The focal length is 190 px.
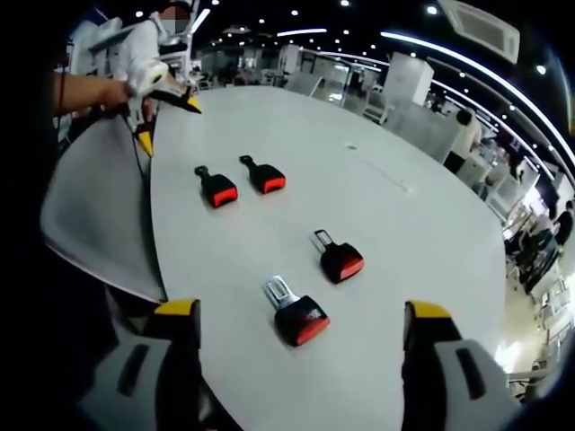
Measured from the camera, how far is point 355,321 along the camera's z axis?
0.684ft

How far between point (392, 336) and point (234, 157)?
1.584 ft

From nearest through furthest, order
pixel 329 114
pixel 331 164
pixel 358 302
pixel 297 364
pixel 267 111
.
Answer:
1. pixel 297 364
2. pixel 358 302
3. pixel 331 164
4. pixel 267 111
5. pixel 329 114

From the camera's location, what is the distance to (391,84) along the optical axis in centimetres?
359.0

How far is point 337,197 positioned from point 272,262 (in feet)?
0.667

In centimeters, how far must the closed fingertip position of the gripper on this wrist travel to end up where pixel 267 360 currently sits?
10.5

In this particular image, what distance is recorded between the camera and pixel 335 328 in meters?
0.201

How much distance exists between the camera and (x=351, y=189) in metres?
0.410

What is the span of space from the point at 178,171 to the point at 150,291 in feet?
0.949

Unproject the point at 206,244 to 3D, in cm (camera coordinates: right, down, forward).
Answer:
(-12.9, 3.7, 25.5)

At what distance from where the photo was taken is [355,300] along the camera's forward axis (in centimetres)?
23.0

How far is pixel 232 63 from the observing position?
3.863m

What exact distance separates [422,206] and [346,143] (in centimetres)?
34.8

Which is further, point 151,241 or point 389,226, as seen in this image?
point 389,226

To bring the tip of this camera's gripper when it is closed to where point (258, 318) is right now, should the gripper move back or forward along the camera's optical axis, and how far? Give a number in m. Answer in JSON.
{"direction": "forward", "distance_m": 0.072}

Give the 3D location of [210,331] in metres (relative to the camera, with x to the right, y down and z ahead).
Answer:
(-0.095, 0.128, 0.174)

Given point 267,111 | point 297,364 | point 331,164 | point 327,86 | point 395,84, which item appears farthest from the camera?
point 327,86

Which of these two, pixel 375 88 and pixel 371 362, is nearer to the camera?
pixel 371 362

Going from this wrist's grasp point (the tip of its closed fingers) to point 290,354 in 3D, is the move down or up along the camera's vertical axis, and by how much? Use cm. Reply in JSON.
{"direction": "down", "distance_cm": 8.8}

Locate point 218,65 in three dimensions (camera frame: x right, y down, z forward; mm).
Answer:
(-2166, -4437, 3780)

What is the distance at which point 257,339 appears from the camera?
0.587 feet

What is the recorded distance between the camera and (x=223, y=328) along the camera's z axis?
180 millimetres

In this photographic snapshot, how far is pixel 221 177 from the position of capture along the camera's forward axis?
32.7 cm

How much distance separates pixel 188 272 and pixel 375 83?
19.563 ft

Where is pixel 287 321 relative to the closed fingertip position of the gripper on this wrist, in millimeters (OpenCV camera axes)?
(-12, 49, 58)

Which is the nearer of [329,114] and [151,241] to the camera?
[151,241]

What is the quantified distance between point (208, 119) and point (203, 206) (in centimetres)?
54.0
